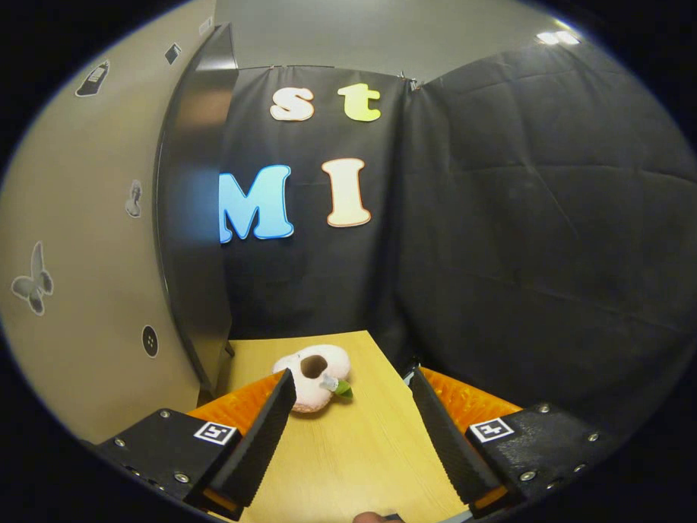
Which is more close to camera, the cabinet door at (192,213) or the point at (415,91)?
cabinet door at (192,213)
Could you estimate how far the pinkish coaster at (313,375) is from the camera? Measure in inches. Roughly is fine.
16
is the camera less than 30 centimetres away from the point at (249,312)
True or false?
False.
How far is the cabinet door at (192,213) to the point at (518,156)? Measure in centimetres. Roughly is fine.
80
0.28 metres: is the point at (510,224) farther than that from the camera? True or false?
True.
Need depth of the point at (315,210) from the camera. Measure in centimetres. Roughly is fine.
85
